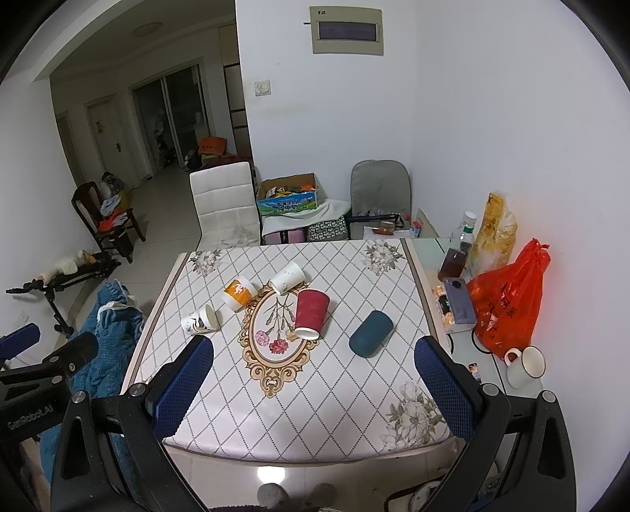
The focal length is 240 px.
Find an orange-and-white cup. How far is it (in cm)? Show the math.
Position in the image: (238, 294)
Edges: (230, 282), (247, 304)
Apparent size = √((247 − 230)² + (304 − 282)²) = 28 px
Actual size ≈ 7.8 cm
Distance = focal length × actual size / apparent size = 240 × 7.8 / 28 = 66.9 cm
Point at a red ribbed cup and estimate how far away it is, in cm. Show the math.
Position in the image: (310, 314)
Edges: (305, 339), (315, 290)
Apparent size = √((315 − 305)² + (339 − 290)²) = 50 px
Actual size ≈ 12.7 cm
Distance = focal length × actual size / apparent size = 240 × 12.7 / 50 = 61.0 cm
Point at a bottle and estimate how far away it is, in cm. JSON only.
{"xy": [463, 232], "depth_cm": 59.3}
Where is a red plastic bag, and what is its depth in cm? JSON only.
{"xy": [508, 307], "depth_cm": 45.3}
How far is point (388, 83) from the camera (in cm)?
101.5
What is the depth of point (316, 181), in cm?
147.3
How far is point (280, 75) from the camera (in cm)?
100.1
